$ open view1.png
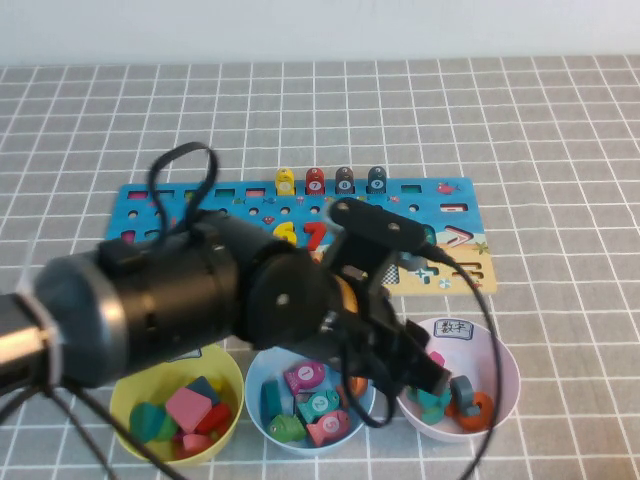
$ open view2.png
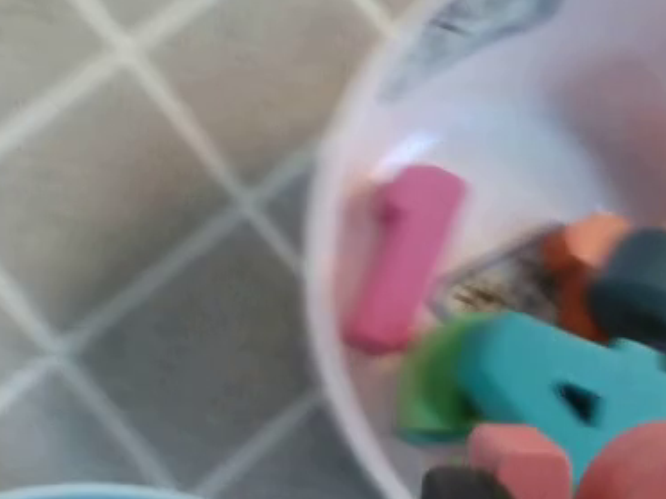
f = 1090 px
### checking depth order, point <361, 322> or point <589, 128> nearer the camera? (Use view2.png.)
That would be point <361, 322>.

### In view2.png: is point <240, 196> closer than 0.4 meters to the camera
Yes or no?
yes

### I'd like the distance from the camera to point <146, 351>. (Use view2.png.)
Approximately 0.204 meters.

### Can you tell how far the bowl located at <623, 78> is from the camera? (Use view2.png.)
The bowl located at <623, 78> sits about 0.229 meters away.

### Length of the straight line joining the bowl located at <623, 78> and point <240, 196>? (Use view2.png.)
Close to 0.081 meters.

